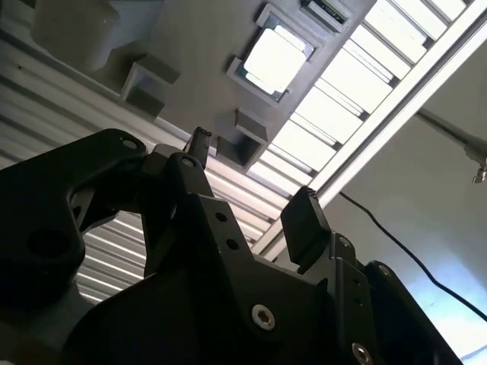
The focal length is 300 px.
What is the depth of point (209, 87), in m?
0.276
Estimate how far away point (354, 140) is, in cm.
31.4
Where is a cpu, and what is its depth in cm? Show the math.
Location: (274, 58)
Edges: (254, 85), (292, 31)
Size in the image = √((292 - 254)² + (85 - 31)²) = 66 px
Real size ≈ 5.2 cm
Depth = focal length × real size / size in the image = 300 × 5.2 / 66 = 23.6 cm
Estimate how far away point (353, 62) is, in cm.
27.4
